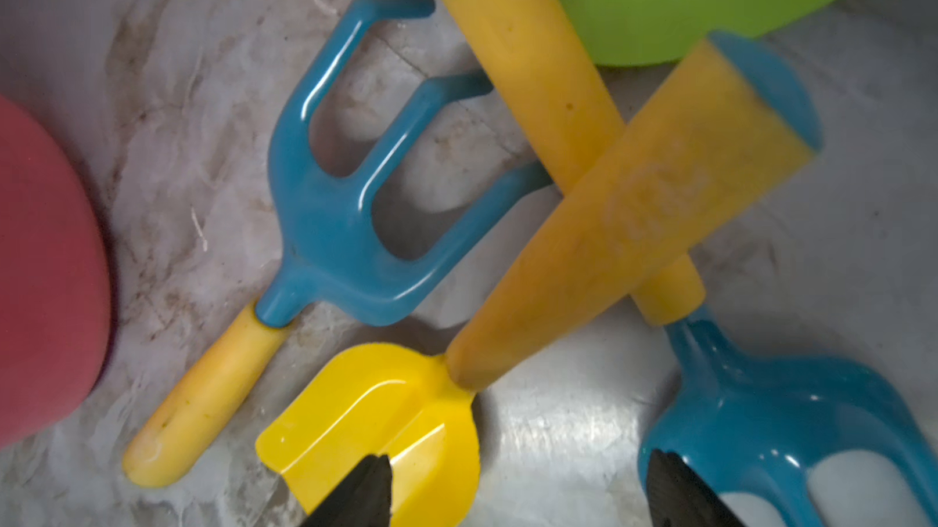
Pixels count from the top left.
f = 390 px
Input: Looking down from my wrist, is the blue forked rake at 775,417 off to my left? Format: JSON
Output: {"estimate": false}
